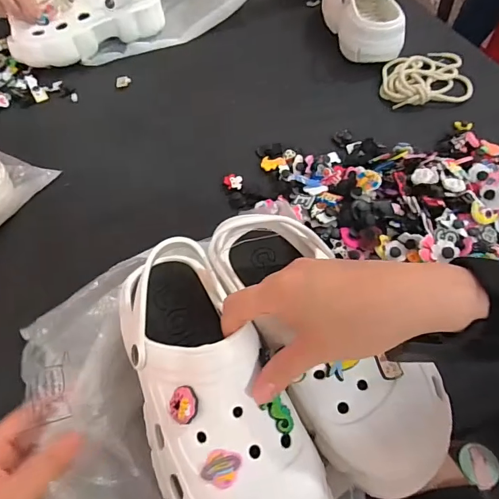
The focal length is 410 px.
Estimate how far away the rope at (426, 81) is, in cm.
61.2
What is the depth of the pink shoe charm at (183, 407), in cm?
28.0
